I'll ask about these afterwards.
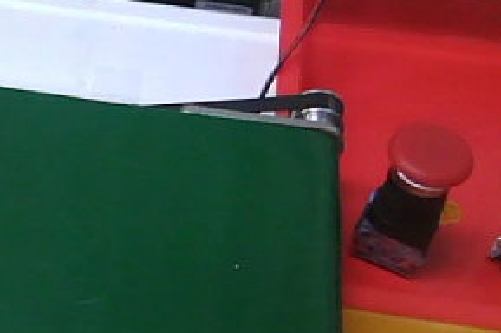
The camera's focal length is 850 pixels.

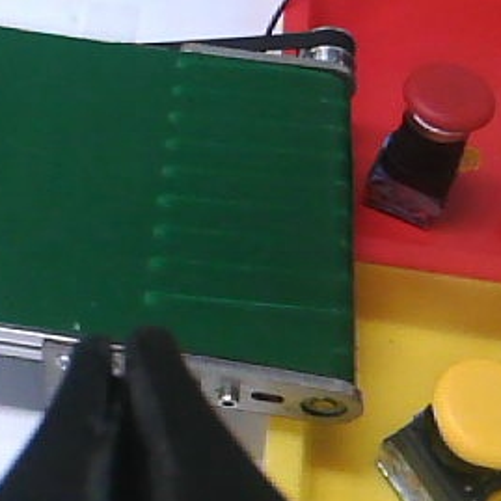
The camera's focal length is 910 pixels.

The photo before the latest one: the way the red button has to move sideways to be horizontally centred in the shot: left.
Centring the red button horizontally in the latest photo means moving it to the left.
